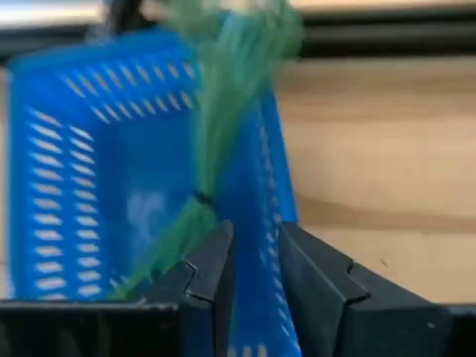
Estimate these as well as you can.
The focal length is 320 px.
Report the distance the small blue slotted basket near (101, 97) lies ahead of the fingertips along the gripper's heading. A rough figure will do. About 0.08 m.
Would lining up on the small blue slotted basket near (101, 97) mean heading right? No.
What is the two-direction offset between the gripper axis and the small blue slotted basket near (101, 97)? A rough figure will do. 0.08 m to the left, 0.04 m up.
